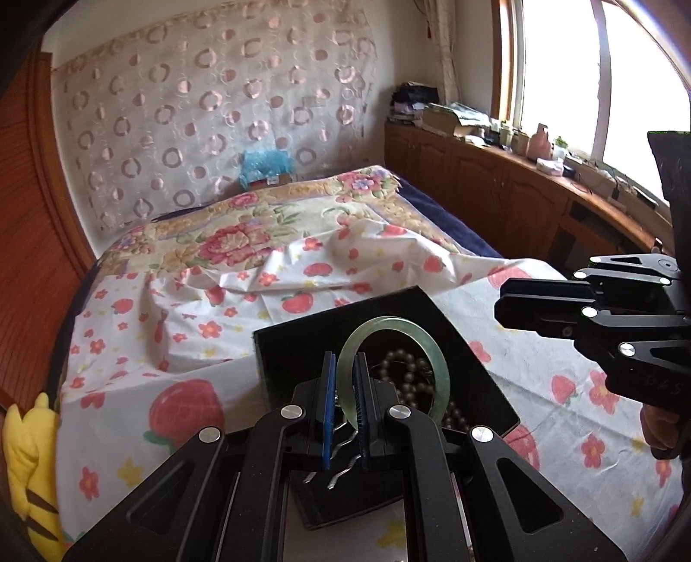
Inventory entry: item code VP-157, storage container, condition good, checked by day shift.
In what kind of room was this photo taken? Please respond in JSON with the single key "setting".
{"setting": "bedroom"}

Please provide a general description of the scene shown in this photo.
A black gripper holds a pale green ring, resembling a bangle, above a black box containing dark beads and wavy silver-coloured items. The box rests on a bed covered with floral and strawberry-patterned fabric. A wooden cabinet with assorted items on top stands beneath a bright window in the background.

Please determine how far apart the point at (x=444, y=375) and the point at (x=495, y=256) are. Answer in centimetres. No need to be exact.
about 84 cm

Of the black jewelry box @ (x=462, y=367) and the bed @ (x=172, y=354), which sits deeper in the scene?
the bed

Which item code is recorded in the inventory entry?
The recorded item code is VP-157.

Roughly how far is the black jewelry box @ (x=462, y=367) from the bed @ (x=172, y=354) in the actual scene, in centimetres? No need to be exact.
about 53 cm

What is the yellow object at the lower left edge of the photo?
A yellow plush toy, partly visible

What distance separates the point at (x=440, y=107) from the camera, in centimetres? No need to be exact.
about 126 cm

